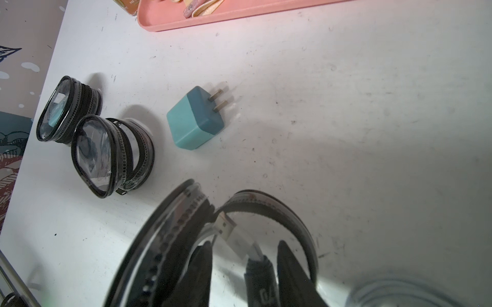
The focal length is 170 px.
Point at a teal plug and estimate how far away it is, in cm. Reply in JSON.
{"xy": [195, 122], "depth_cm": 15.3}
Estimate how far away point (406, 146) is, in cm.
11.3
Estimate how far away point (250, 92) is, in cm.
16.6
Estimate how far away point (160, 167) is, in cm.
20.1
